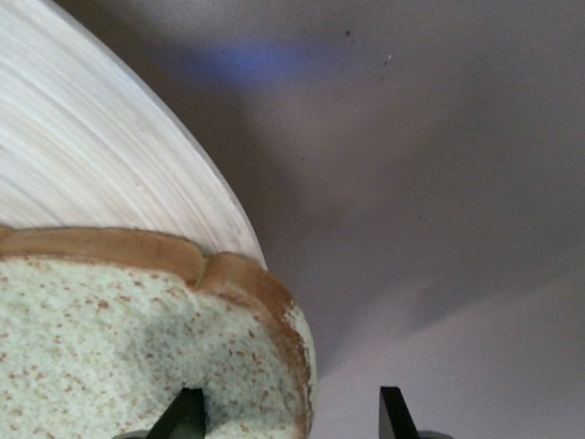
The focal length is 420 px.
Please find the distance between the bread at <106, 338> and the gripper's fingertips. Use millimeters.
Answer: 74 millimeters
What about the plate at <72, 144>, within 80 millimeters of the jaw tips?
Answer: nope
